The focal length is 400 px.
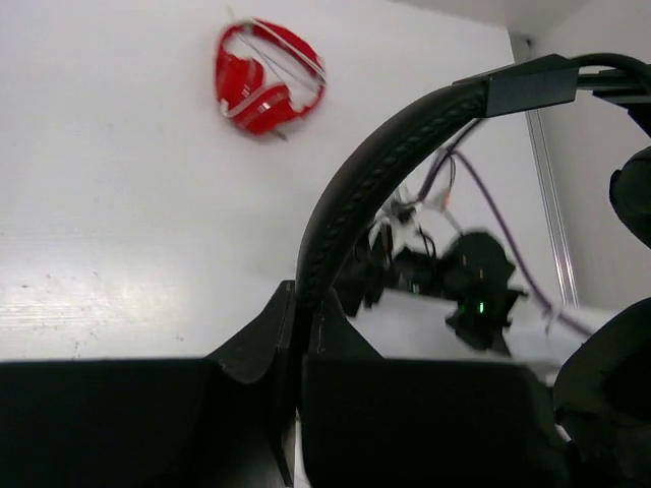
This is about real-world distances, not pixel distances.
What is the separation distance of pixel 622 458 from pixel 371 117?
0.640 meters

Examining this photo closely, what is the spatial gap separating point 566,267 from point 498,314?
1.555 ft

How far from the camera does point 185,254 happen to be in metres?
0.546

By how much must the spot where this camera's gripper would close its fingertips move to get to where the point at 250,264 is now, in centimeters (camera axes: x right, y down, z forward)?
(-10.2, 0.8, 42.6)

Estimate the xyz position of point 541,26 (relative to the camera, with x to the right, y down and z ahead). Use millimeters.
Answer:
(491, -502, 898)

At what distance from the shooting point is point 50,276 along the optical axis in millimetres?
485

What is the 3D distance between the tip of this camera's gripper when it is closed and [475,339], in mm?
379

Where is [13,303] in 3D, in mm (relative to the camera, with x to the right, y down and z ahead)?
(-368, 66, 466)

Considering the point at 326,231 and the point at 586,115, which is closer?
the point at 326,231

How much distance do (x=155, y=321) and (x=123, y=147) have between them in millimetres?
241

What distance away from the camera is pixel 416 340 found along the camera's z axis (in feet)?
2.120

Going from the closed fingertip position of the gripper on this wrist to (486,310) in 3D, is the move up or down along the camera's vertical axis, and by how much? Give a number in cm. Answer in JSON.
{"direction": "down", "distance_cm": 5.5}

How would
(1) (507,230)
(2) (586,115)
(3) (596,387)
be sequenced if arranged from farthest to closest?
(2) (586,115) > (1) (507,230) > (3) (596,387)

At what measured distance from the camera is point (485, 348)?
0.471 metres

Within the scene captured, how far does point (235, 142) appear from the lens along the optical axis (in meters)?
0.603

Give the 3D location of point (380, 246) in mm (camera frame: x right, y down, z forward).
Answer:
(63, -1, 457)

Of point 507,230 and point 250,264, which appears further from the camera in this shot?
point 507,230

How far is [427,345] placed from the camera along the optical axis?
0.652 metres

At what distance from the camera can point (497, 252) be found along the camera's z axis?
0.429 m

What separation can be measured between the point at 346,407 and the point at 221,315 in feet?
1.776

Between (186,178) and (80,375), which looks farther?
(186,178)

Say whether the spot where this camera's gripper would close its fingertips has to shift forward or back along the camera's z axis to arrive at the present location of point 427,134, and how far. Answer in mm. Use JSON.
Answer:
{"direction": "back", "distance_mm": 48}

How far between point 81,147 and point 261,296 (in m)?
0.312

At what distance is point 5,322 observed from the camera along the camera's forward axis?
0.460 meters

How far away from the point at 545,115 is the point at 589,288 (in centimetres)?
40.0

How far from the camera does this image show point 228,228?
574mm

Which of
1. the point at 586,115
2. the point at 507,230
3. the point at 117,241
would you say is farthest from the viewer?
the point at 586,115
